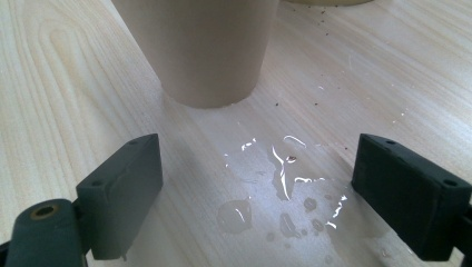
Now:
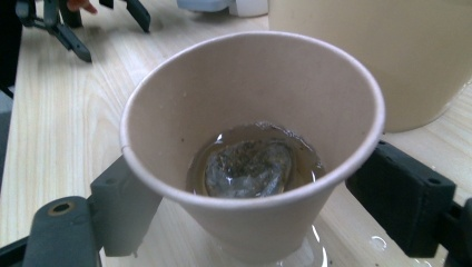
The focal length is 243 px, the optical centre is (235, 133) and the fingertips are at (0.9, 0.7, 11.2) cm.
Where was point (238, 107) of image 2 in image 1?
out of view
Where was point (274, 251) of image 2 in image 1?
[231, 86]
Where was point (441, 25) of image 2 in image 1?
out of view
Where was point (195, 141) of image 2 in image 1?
out of view
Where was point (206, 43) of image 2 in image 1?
out of view
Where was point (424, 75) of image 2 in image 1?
out of view
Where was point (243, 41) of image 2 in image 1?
out of view
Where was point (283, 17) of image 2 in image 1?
out of view
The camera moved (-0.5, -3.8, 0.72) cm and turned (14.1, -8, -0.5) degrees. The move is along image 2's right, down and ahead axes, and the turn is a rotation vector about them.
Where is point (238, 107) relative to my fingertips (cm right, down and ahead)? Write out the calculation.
Same point in image 1: out of view, so can't triangulate
Depth ≈ 9.9 cm
Right of the camera = (x - centre x) × depth / focal length = (238 - 235) × 9.9 / 243 = 0.1 cm
Down from the camera = (y - centre y) × depth / focal length = (107 - 133) × 9.9 / 243 = -1.1 cm
From the fingertips = (right, down, depth) - fingertips = (0.1, -1.1, 9.9) - (0.9, 0.7, 11.2) = (-0.8, -1.8, -1.3) cm
Would closing now pinch that exact spot? no
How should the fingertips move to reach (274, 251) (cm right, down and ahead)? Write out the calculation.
Same point in image 1: (231, 86)
Lens distortion: small
Without the rotation = (231, 86) rotated by (-14.1, 8, 0.5) degrees = (265, 146)
Parallax in y = 146 - 251 = -105 px
Pixels from centre = 146 - 133 = 13 px
Depth = (focal length × move down - pixels from centre × move ahead) / parallax = (243 × (-3.8) - 13 × 0.72) / (-105) = (-923.4 - 9.36) / (-105) = -932.76 / (-105) = 8.9 cm
Right of the camera = (x - centre x) × depth / focal length = (274 - 235) × 8.9 / 243 = 1.4 cm
Down from the camera = (y - centre y) × depth / focal length = (251 - 133) × 8.9 / 243 = 4.3 cm
From the fingertips = (right, down, depth) - fingertips = (1.4, 4.3, 8.9) - (0.9, 0.7, 11.2) = (0.5, 3.6, -2.3) cm
Would closing now pinch that exact spot? no
